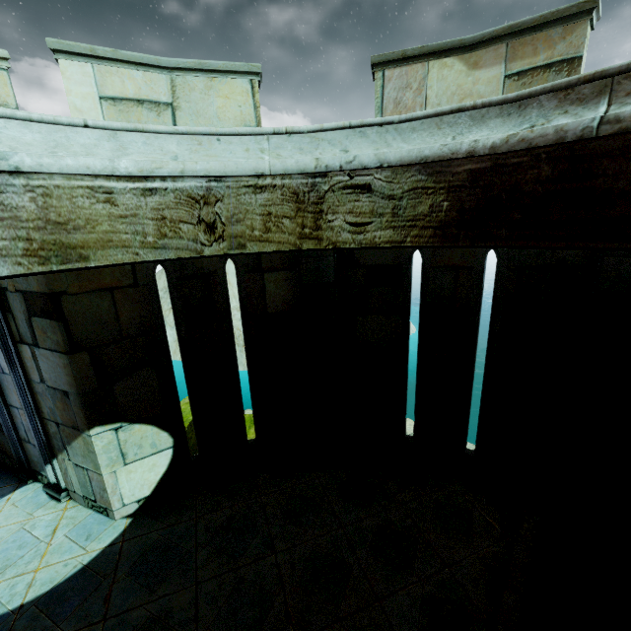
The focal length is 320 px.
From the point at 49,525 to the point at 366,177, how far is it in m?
6.25

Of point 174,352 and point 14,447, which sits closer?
point 14,447

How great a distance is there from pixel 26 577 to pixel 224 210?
17.4ft

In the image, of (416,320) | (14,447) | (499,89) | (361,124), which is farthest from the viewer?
(416,320)

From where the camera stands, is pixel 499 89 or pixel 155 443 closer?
pixel 499 89

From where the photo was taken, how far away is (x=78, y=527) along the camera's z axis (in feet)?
14.7

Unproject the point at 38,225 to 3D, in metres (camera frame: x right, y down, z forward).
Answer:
(-1.20, -0.39, 1.37)

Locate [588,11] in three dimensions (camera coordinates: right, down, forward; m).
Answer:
(2.59, -2.89, 3.00)

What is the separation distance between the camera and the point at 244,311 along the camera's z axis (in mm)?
4691

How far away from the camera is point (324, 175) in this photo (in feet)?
5.66

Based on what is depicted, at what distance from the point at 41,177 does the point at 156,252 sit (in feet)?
1.72

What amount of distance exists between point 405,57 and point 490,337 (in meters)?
3.62

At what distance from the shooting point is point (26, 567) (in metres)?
3.99

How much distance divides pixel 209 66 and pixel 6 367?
16.4ft

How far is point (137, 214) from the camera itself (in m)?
1.59

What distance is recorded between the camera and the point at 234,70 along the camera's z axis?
3.83m

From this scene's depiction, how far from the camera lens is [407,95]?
3.86 m

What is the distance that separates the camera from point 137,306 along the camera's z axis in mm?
4145

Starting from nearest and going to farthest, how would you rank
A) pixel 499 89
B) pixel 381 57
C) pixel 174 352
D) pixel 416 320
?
pixel 499 89 → pixel 381 57 → pixel 174 352 → pixel 416 320

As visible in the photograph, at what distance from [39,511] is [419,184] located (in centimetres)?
675

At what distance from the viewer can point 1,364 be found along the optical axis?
464 cm

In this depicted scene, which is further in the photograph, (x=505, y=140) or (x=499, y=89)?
(x=499, y=89)

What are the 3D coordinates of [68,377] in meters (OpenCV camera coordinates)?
(-3.09, 0.77, 3.95)
